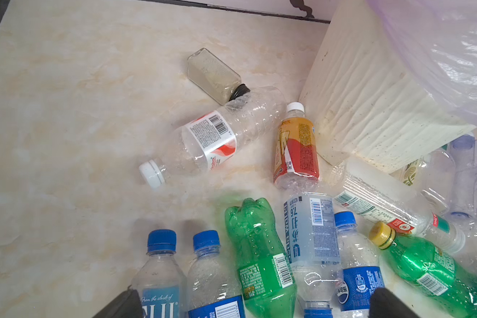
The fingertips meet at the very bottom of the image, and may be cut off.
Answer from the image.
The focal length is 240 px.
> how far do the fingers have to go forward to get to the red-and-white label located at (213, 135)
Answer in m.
Approximately 0.230 meters
